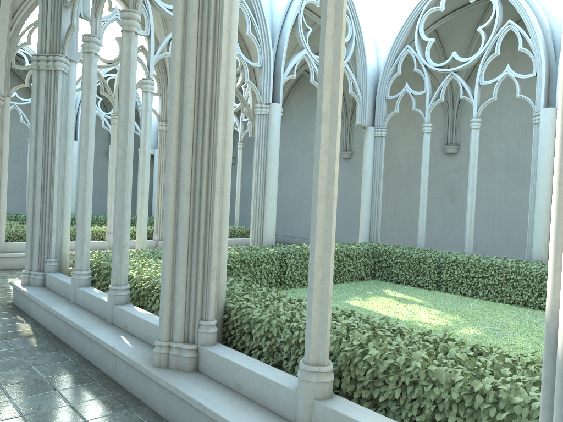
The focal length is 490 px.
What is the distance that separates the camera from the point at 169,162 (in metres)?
4.37

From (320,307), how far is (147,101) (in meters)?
6.92

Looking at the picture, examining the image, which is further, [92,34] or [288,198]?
[288,198]

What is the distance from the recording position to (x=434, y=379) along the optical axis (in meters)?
3.04

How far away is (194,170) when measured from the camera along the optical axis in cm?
438

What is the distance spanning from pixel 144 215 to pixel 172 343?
201 inches

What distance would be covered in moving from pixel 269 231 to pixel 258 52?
3936 millimetres

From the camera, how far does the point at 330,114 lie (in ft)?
10.7

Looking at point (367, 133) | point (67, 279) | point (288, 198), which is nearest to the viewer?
point (67, 279)

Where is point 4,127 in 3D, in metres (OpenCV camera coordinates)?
(-6.56, -1.97, 11.53)

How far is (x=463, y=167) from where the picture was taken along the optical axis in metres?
16.0

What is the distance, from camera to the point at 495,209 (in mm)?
15193

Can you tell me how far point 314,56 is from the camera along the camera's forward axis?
1174cm

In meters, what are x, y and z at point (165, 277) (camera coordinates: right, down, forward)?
(-1.05, 0.60, 4.39)

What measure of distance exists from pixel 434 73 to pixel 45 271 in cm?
1348

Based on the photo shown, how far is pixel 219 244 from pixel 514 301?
24.7 feet

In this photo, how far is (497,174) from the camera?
49.8 ft

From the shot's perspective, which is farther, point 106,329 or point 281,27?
point 281,27

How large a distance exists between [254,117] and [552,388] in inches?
592

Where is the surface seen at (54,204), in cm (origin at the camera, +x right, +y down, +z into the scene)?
(-363, -11, 781)

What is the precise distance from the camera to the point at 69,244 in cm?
822

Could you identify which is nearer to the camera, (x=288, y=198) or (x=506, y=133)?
(x=506, y=133)

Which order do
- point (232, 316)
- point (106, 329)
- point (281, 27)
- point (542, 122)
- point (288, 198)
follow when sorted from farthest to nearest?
point (288, 198), point (281, 27), point (542, 122), point (106, 329), point (232, 316)
